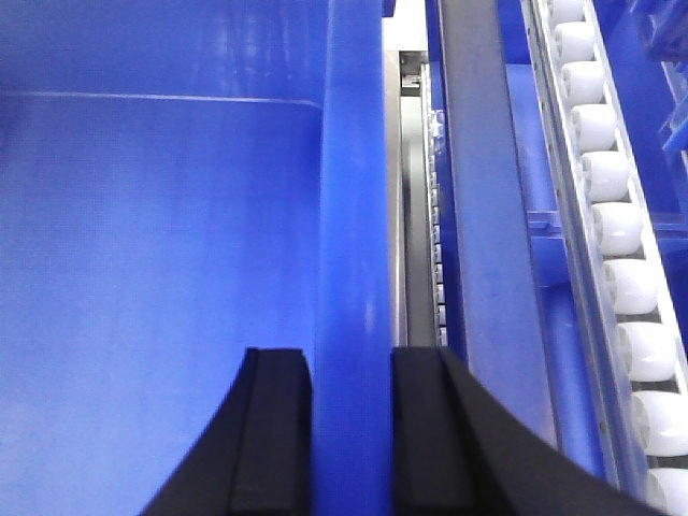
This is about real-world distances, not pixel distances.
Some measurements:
point (370, 218) / point (558, 155) distance - 25.8 centimetres
the blue bin located at (161, 270) depth value - 27.5 centimetres
point (633, 298) camera range - 28.2 centimetres
